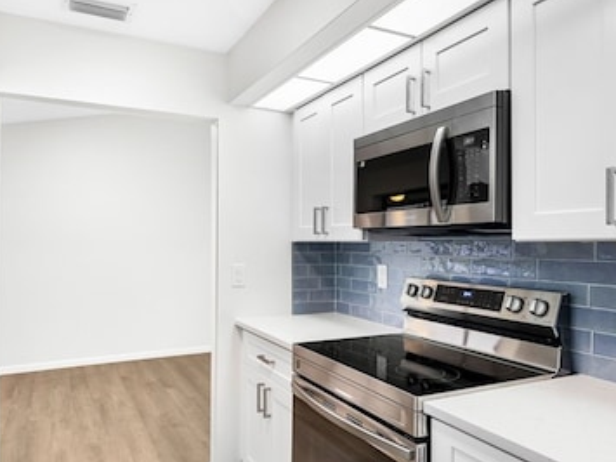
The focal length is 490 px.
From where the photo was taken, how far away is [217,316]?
2782 millimetres

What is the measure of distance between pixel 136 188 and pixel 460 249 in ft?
13.9

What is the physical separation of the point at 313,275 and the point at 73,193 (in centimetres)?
333

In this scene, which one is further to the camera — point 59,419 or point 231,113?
point 59,419

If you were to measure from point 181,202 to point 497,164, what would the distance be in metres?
4.63

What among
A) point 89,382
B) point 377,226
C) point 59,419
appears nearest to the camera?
point 377,226

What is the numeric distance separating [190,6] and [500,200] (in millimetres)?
1698

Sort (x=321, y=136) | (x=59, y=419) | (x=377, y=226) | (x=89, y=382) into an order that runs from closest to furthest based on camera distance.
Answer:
(x=377, y=226) → (x=321, y=136) → (x=59, y=419) → (x=89, y=382)

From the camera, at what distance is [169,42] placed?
8.90 ft

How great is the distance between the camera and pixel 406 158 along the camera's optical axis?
6.45 ft

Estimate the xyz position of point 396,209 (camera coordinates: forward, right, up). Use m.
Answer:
(2.02, 0.35, 0.08)

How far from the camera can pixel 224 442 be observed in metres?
2.79

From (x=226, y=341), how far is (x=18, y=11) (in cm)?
197

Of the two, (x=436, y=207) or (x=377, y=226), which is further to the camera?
(x=377, y=226)

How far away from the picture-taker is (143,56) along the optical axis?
2.65 metres

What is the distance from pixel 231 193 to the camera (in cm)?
283

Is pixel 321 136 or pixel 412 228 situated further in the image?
pixel 321 136

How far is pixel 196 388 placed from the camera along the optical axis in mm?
4474

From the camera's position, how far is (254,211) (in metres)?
2.90

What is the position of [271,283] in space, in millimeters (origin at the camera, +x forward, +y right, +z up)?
(2930, -225, -320)

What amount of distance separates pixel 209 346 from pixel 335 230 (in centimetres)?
376

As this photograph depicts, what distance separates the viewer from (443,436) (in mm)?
1322

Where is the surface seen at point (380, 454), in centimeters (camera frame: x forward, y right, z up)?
(149, 22, -68)
